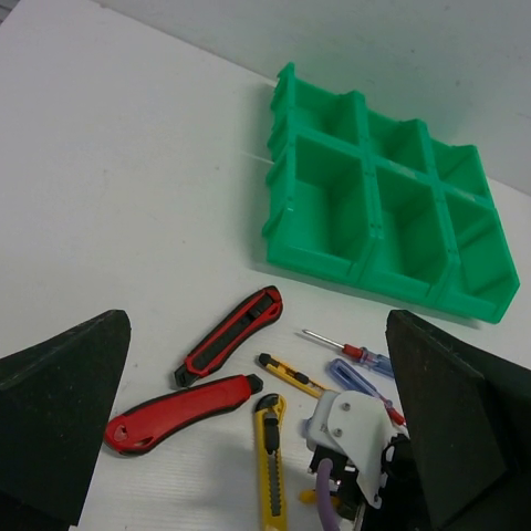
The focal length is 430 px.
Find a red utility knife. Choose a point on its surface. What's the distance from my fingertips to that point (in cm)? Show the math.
Where the fingertips would meet: pixel (256, 318), depth ≈ 14.9 cm
Red utility knife: pixel (232, 334), depth ≈ 44.1 cm
Forward = object depth - fingertip depth = 44.1 - 14.9 = 29.2 cm
Right of the fingertips ≈ -3.6 cm
Down from the fingertips ≈ 4.9 cm
Distance = √(forward² + right² + down²) = √(29.2² + (-3.6)² + 4.9²) = 29.8 cm
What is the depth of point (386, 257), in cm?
62.2
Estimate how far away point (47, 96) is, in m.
0.512
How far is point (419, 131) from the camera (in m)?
0.701
